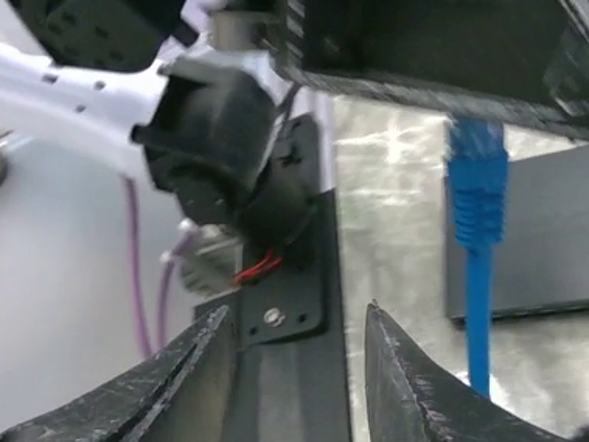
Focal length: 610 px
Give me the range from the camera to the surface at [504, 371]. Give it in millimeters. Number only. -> 341
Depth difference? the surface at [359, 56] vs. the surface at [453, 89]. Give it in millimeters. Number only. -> 24
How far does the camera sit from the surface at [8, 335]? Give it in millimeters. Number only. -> 607
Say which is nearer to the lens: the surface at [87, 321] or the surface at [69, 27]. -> surface at [69, 27]
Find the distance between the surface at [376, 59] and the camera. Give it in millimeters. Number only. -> 148
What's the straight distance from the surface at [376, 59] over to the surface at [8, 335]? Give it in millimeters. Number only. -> 570
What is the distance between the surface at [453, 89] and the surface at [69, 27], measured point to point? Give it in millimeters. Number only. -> 192
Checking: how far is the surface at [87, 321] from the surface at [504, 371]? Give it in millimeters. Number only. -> 371
